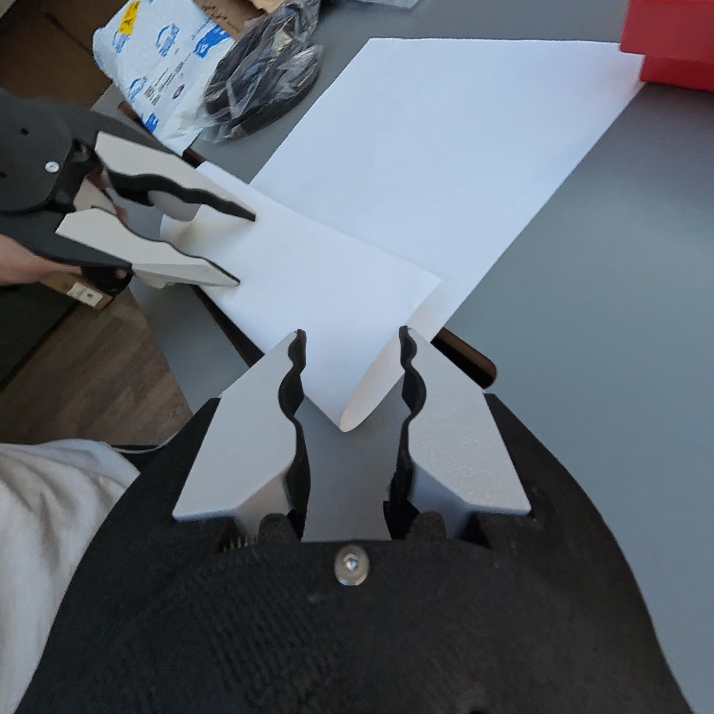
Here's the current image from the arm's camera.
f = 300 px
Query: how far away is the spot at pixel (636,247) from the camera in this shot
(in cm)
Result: The spot at pixel (636,247) sits about 16.0 cm away.
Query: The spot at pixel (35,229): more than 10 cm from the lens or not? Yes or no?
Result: Yes.
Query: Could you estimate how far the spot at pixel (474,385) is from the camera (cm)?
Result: About 9.7 cm.
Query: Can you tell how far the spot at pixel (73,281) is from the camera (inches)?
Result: Looks like 76.8 in.
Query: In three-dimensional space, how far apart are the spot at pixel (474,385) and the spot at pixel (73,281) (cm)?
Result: Somewhere around 269.1 cm.
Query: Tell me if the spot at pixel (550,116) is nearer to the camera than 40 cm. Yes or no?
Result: Yes.
